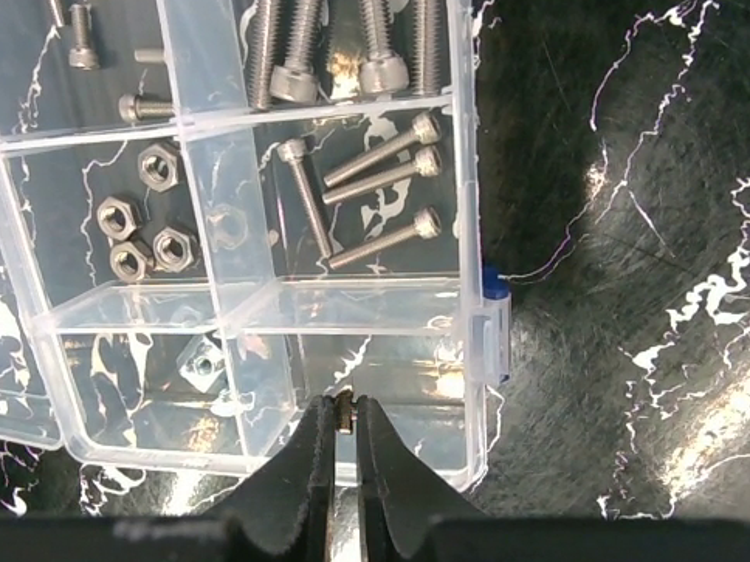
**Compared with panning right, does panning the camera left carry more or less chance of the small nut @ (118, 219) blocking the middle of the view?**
More

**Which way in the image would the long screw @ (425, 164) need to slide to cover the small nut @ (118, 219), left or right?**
Left

